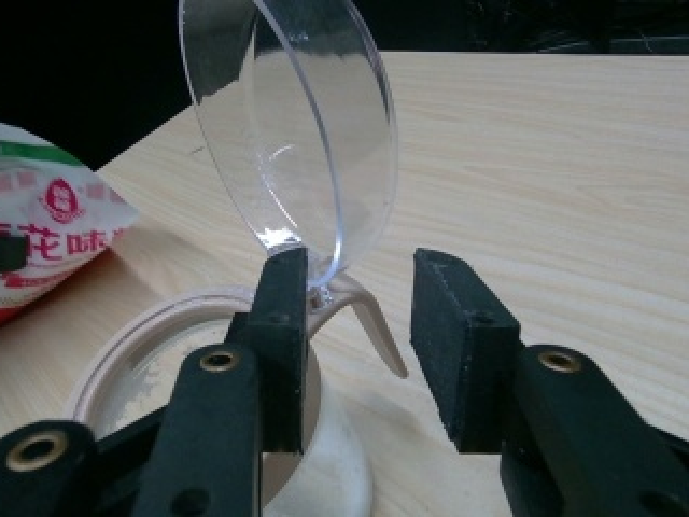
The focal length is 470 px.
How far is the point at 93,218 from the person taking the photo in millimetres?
319

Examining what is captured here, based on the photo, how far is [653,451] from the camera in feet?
0.17

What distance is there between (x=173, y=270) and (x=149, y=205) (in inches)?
4.28

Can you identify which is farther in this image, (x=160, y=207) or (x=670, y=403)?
(x=160, y=207)

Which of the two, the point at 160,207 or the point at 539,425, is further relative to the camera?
the point at 160,207

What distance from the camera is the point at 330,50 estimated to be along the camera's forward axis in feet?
0.28

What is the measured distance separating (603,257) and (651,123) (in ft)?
0.41

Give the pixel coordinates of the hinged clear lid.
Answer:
(296, 130)

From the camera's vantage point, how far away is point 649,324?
0.698 feet

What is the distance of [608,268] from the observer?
0.784 ft

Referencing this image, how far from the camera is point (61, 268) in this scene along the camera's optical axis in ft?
1.03

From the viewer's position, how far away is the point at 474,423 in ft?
0.26

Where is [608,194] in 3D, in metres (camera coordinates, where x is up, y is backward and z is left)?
(0.036, -0.274, -0.150)

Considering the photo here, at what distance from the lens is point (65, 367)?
0.29 meters

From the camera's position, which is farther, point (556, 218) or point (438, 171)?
point (438, 171)

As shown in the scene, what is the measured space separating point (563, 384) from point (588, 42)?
1.74 meters

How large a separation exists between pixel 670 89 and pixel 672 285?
18.2 centimetres

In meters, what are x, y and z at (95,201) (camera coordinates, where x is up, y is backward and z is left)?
(0.040, -0.319, 0.175)
